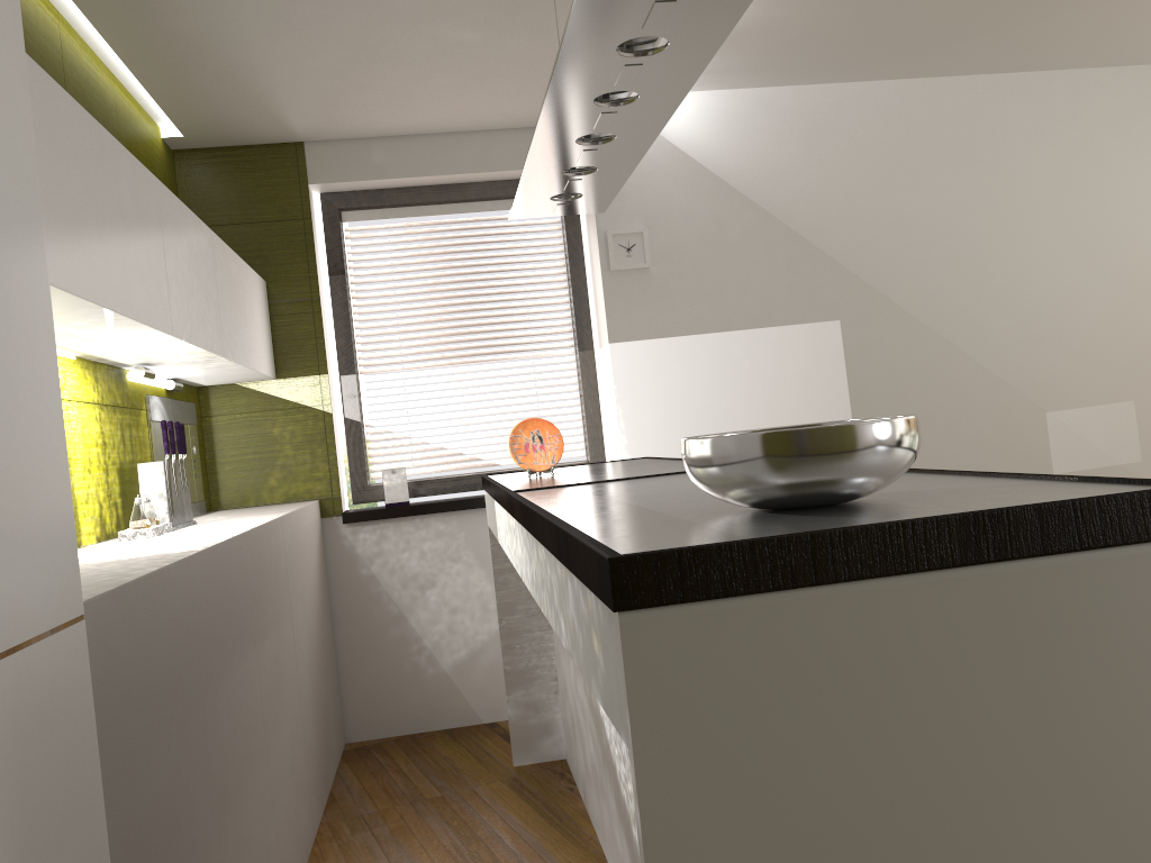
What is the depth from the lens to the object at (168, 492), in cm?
326.8
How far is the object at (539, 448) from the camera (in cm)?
323.3
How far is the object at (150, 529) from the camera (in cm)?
306.4
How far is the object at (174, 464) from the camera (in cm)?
324.6
